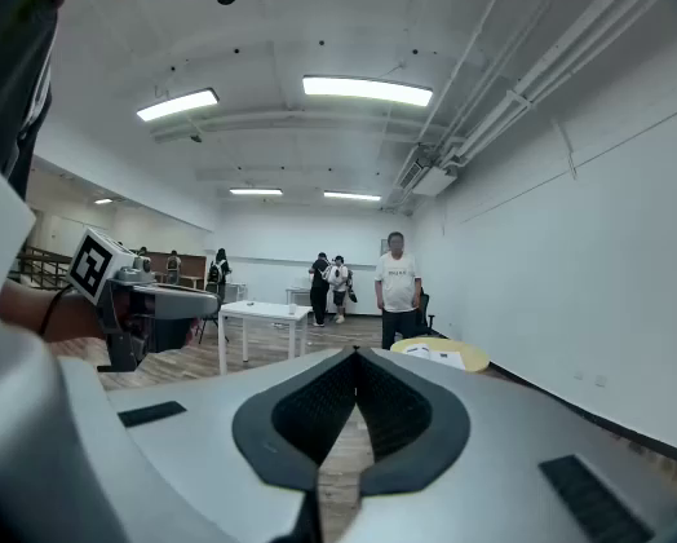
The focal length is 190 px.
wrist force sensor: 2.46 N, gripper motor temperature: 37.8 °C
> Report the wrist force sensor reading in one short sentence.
The wrist force sensor reads 2.46 N.
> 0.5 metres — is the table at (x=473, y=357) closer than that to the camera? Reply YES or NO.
NO
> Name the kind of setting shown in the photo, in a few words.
A large indoor room
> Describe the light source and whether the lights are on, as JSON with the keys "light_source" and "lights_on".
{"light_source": "ceiling light panels", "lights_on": true}
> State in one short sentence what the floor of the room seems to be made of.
The floor seems to be made of wood or wood-look planks.
